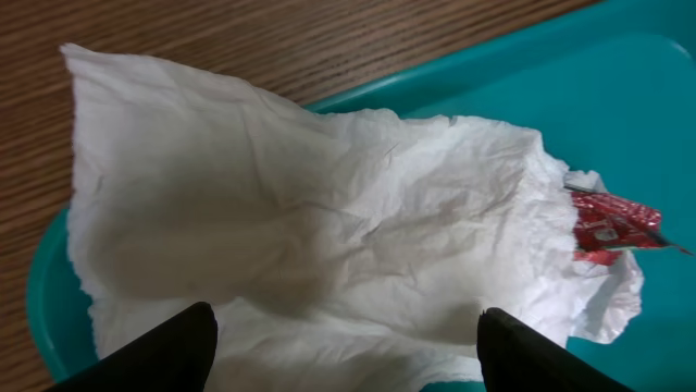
Question: Give the straight-line distance between the white napkin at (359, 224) and the tool tip. Reply in plain English.
Answer: Straight-line range from the fingertips to the white napkin: 1.2in.

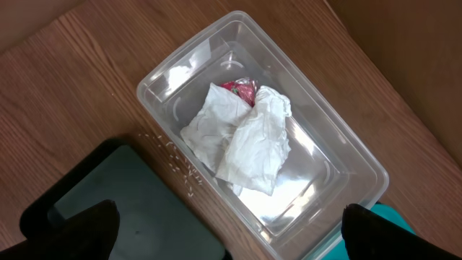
Question: Give the straight-line distance between the red wrapper and the tool tip. Reply in plain English.
Answer: Straight-line range from the fingertips to the red wrapper: 12.3in.

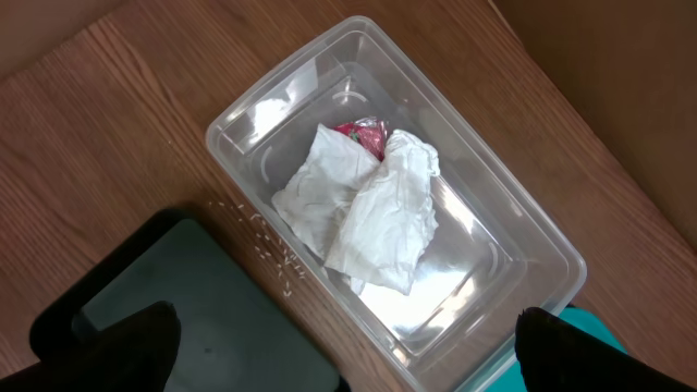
Question: Give the straight-line distance between the small red wrapper scrap and the tool tip. Reply in plain English.
Answer: Straight-line range from the fingertips to the small red wrapper scrap: 12.3in.

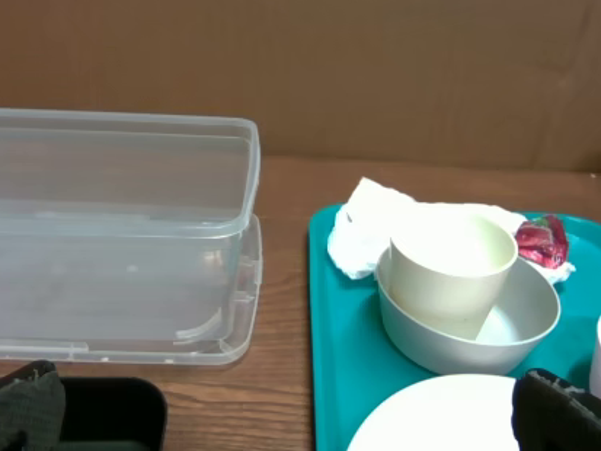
Question: Give the straight-line distance between the white napkin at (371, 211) and the tool tip. Reply in plain English.
Answer: Straight-line range from the fingertips to the white napkin: 14.1in.

